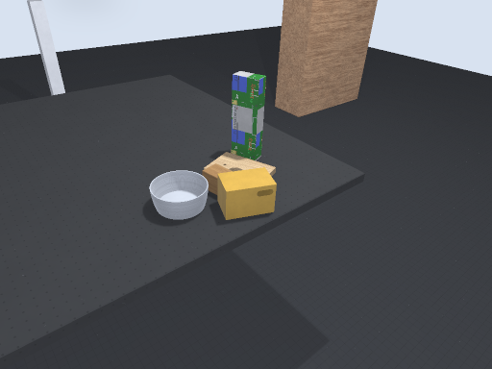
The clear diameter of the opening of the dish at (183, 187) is 0.129 m.
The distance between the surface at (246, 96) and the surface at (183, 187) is 0.293 m.
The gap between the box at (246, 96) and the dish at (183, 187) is 0.210 m.
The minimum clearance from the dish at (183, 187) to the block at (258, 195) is 0.023 m.
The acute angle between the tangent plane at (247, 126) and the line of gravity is 0 deg.
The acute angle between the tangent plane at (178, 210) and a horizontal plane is 80 deg.
